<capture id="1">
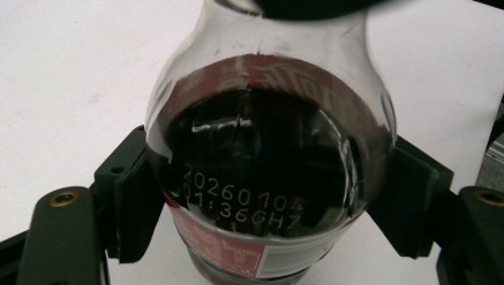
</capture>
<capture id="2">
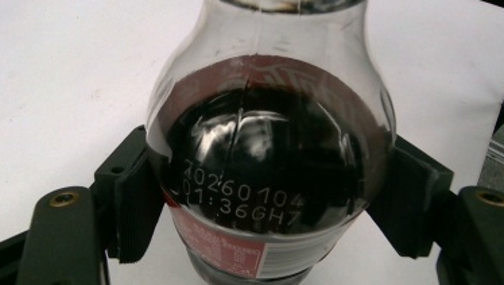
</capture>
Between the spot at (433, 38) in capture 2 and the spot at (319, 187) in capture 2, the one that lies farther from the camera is the spot at (433, 38) in capture 2.
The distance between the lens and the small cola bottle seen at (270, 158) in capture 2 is 6.7 cm.
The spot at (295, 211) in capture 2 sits 7.0 cm from the camera.
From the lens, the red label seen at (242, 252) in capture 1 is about 8.0 cm away.
